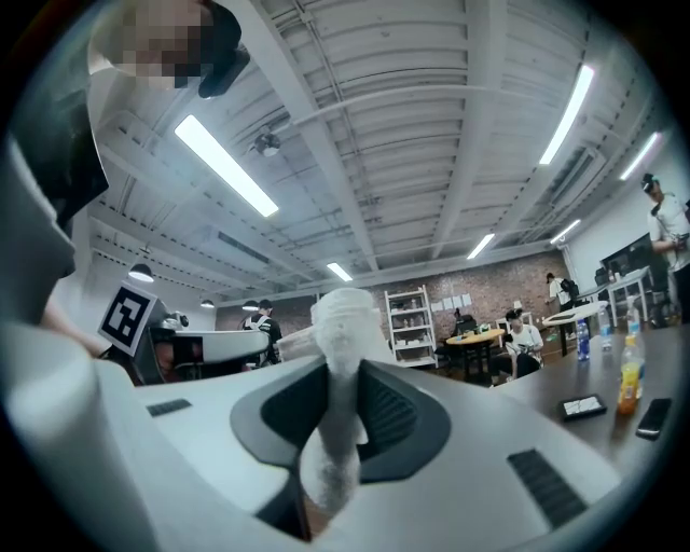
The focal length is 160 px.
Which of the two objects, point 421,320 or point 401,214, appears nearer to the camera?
point 401,214

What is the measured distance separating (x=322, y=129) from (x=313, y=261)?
345.5cm

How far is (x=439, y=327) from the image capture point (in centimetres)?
394.4

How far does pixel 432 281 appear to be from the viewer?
4.39 metres

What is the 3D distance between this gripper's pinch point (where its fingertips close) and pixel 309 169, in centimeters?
220.6

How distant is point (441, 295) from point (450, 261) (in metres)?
1.08

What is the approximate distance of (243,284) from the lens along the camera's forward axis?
4.49 meters

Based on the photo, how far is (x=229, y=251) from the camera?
2.80 meters

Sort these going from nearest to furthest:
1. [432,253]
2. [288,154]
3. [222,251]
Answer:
[288,154] < [222,251] < [432,253]

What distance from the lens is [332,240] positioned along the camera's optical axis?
11.426ft

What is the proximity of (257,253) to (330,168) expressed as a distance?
2566mm

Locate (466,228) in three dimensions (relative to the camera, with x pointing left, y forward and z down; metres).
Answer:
(-2.899, 3.297, -1.073)

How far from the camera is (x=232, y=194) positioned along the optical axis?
6.380 feet

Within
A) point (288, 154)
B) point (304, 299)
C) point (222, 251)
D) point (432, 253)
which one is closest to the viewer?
point (288, 154)

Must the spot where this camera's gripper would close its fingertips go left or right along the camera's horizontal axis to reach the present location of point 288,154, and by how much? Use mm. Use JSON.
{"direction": "left", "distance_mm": 637}

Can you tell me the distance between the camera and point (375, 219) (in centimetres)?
289.8

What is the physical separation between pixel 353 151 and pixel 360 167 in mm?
231

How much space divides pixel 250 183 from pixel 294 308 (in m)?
4.64

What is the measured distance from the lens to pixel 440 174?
1.92m

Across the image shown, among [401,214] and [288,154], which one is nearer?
[288,154]

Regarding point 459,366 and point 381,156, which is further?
point 459,366

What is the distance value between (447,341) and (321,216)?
313.9 cm

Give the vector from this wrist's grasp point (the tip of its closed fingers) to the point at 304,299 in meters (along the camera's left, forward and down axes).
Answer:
(1.352, 5.265, 0.836)

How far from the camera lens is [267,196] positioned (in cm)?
148.0

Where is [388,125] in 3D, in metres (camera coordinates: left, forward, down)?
(-0.459, 1.333, -1.546)

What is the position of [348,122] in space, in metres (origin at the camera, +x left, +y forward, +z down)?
(-0.039, 1.288, -1.509)

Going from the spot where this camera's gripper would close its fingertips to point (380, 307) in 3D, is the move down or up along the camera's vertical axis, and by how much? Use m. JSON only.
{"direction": "down", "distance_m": 0.964}
